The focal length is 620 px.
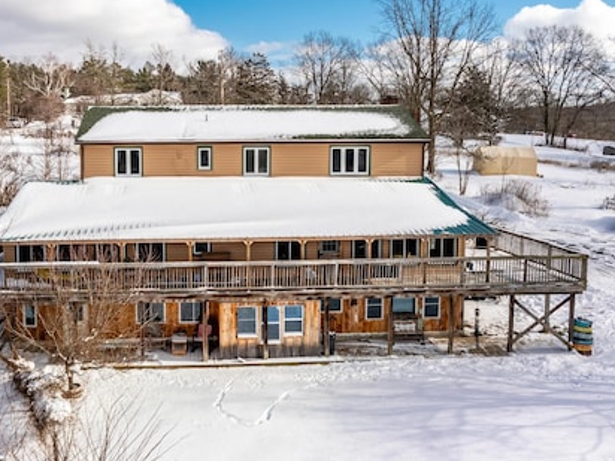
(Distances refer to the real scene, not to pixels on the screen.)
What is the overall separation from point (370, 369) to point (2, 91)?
212 ft

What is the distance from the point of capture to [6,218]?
21779mm

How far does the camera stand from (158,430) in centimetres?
1590

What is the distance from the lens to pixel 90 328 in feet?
61.2

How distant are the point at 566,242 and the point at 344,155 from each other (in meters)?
16.2

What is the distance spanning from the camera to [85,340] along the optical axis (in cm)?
1732

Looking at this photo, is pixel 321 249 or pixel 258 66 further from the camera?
pixel 258 66

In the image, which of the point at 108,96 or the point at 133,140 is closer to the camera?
the point at 133,140

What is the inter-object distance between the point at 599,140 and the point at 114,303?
250 feet

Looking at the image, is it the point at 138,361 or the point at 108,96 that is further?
the point at 108,96

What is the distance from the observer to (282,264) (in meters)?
20.7

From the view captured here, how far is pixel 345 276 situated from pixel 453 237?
4385 mm

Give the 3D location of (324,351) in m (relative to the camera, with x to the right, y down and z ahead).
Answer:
(0.59, 4.26, 21.74)

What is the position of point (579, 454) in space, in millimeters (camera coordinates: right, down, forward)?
(6573, 5436, 15289)

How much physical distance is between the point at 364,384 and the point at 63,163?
36.6m

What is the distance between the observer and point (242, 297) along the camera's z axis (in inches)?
819

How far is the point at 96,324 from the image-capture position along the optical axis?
1813 cm

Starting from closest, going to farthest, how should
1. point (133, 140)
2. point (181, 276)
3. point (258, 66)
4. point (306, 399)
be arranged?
point (306, 399), point (181, 276), point (133, 140), point (258, 66)

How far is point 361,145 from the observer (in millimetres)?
27449

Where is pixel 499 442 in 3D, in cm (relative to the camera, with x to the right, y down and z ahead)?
(482, 536, 1578)

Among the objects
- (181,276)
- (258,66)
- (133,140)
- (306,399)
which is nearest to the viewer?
(306,399)

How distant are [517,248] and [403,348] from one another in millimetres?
11077

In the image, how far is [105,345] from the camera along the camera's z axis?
64.3 ft
